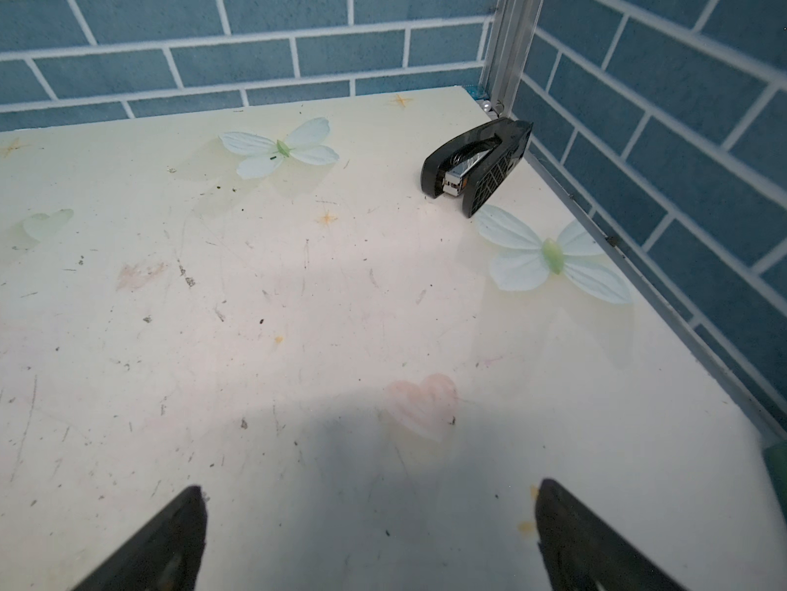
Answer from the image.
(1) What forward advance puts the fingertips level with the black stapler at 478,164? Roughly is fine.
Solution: Along where the gripper points, the separation between its tips and the black stapler at 478,164 is 0.21m.
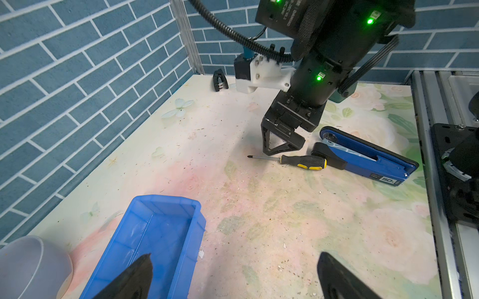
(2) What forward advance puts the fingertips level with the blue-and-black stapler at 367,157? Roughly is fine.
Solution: Along where the gripper points, the separation between its tips and the blue-and-black stapler at 367,157 is 0.20m.
